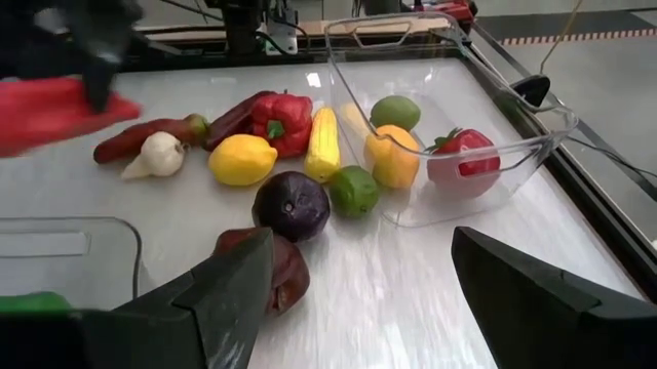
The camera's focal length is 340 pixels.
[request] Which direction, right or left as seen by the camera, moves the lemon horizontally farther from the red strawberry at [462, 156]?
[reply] left
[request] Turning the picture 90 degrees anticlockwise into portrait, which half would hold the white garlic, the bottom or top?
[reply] bottom
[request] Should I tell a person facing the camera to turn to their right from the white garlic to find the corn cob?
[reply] no
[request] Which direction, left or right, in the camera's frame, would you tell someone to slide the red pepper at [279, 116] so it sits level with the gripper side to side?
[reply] right
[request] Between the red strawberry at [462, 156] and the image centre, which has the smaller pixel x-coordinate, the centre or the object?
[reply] the centre
